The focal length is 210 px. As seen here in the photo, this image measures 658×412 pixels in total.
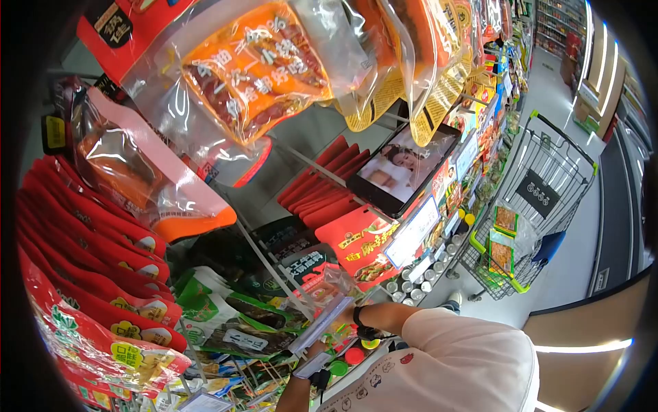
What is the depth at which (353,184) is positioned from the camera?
240 mm

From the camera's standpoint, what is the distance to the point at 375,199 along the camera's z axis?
221 millimetres

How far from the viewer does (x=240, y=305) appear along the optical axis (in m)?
0.302

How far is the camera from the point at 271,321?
1.169 feet

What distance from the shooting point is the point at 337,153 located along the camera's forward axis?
33.6 centimetres

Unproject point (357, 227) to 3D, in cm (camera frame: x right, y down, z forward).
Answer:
(2.8, 3.1, 29.0)

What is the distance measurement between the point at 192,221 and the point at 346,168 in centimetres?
24.0

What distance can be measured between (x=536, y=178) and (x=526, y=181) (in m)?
0.077

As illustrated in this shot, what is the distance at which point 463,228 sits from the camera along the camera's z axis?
43.12 inches

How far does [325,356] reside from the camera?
0.332 m

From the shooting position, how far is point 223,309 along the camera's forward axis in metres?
0.238

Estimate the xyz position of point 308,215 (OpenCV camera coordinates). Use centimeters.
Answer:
(-3.9, 1.4, 29.5)

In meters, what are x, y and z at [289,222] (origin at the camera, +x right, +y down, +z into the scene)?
(-0.073, 0.026, 0.322)

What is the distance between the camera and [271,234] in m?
0.317
